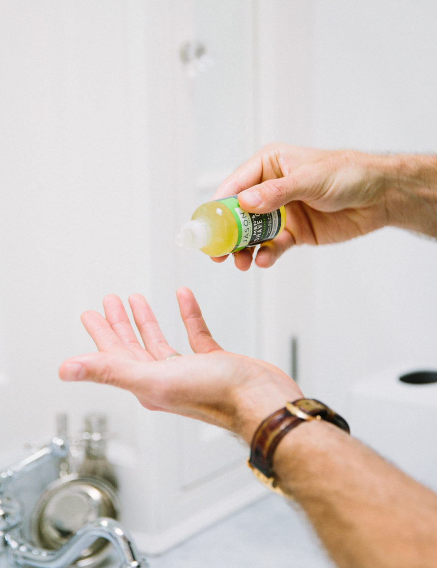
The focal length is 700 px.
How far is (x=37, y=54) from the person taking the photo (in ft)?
3.70

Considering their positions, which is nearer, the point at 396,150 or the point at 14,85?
the point at 14,85

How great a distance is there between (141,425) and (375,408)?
1.31ft

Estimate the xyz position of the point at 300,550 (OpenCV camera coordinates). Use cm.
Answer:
(14, 44, 118)

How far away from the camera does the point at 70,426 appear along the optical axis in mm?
1255

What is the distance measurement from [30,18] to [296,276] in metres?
0.70

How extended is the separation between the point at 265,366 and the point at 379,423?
0.60 meters

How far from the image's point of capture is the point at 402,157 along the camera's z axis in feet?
2.91

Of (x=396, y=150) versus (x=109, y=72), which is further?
(x=396, y=150)

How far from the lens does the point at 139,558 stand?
906mm

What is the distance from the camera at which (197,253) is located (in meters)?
1.22

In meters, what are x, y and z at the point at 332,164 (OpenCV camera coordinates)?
(0.13, -0.14, 0.81)

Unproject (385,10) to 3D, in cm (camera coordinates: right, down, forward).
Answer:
(31, -51, 130)

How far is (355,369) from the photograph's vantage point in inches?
58.2

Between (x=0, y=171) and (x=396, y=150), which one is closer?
(x=0, y=171)

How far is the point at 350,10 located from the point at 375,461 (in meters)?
1.04

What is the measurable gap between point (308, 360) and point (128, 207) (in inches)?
23.4

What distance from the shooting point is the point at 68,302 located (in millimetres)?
1220

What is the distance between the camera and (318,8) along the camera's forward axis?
140 centimetres

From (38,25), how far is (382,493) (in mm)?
914

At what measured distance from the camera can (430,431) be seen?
1.15 metres
